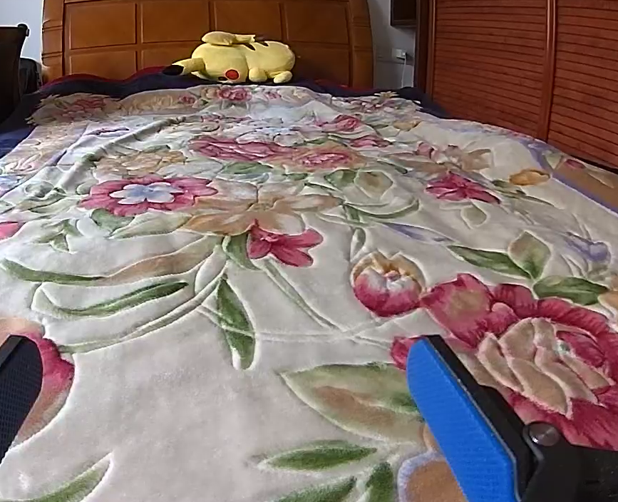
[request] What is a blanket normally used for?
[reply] It is used to keep someone warm, usually in bed.
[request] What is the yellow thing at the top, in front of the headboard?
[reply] It is a yellow plush toy that looks like Pikachu.
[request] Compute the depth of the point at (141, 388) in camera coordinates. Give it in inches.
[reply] About 11.4 inches.
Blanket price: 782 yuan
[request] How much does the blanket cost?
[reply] The blanket costs 782 yuan.
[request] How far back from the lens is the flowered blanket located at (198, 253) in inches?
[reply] The depth is 19.2 inches.
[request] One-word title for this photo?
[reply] Bedroom
